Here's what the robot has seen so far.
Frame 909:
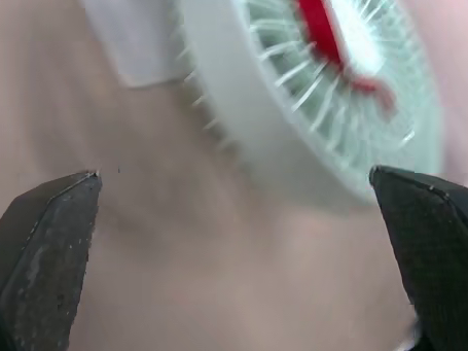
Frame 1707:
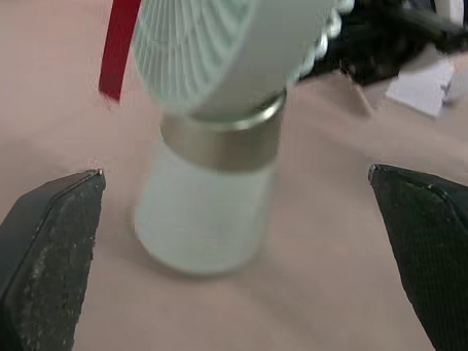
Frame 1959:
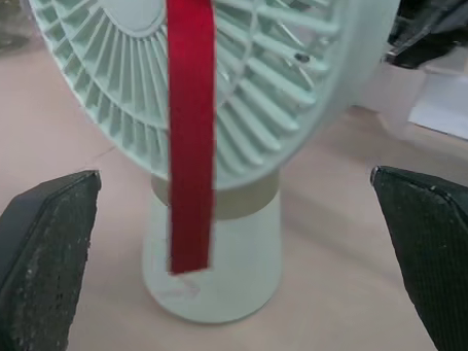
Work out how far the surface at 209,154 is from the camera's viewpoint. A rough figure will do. 11 centimeters
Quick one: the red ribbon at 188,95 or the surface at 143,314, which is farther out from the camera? the surface at 143,314
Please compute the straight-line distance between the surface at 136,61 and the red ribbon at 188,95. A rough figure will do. 5 centimeters
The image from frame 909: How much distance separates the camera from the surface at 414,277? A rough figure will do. 8 centimeters
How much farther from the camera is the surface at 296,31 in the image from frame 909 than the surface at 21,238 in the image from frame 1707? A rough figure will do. 8 centimeters
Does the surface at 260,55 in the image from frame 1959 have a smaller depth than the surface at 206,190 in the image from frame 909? yes
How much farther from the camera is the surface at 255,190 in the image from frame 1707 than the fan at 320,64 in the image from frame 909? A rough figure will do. 8 centimeters
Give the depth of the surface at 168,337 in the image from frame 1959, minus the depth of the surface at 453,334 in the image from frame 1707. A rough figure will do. 15 centimeters
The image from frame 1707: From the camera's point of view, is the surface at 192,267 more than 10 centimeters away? yes
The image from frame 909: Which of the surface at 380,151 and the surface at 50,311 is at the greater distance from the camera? the surface at 380,151
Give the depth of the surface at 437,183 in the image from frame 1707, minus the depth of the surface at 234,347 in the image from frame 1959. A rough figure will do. -14 centimeters
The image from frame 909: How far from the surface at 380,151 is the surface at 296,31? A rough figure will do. 6 centimeters
